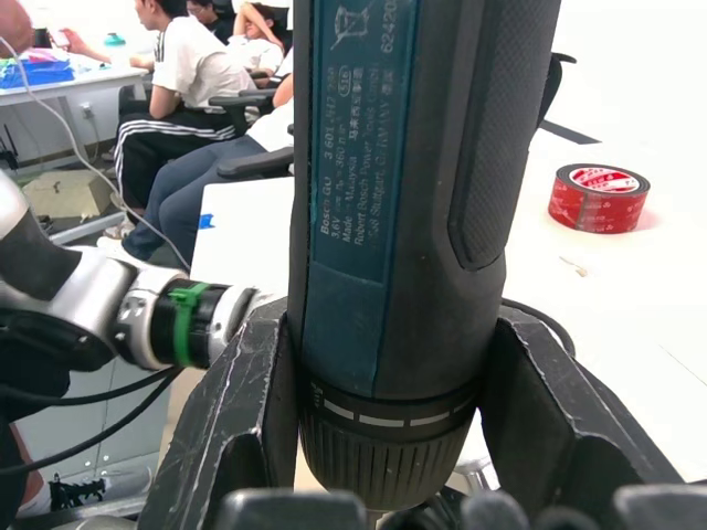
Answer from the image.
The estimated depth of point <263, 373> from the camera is 6.4 centimeters.
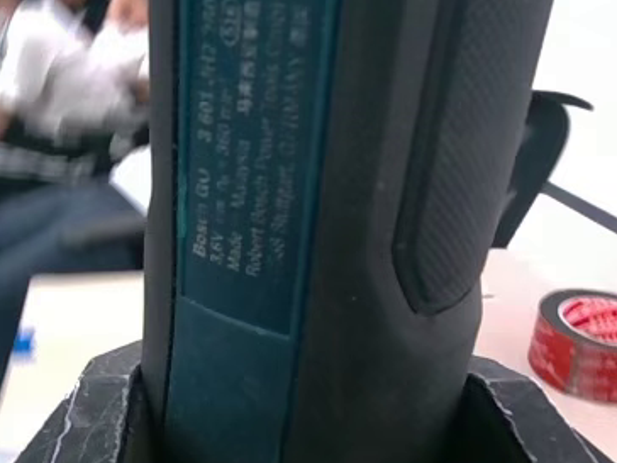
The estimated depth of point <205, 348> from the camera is 6.3 centimeters.
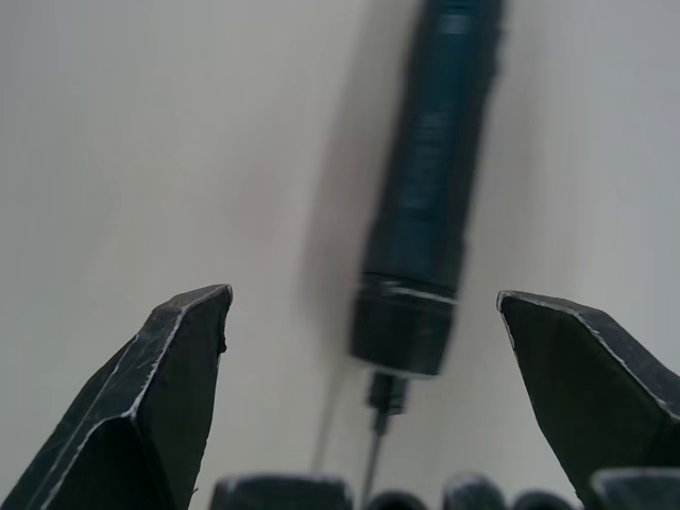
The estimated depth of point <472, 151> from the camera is 13.8 centimeters.
